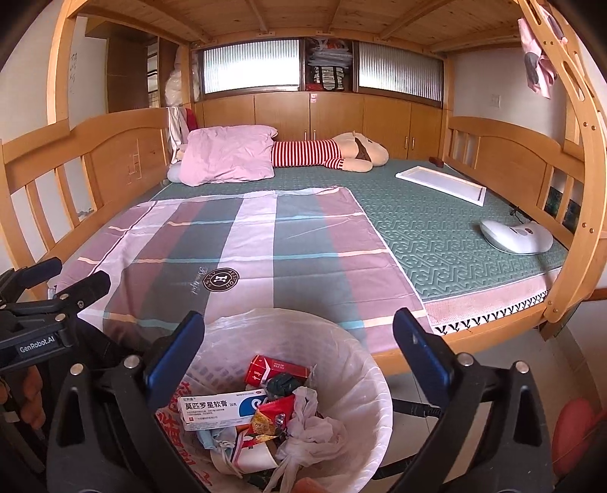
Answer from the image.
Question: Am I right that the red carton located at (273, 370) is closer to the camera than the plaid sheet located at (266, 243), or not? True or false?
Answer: true

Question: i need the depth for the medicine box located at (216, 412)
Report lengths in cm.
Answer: 23.5 cm

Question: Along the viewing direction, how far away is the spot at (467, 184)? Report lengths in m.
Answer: 1.109 m

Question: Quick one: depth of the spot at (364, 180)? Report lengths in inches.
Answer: 42.2 in

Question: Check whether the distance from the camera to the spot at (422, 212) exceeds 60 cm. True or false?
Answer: true

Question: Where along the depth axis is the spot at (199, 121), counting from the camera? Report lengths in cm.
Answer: 141.3 cm

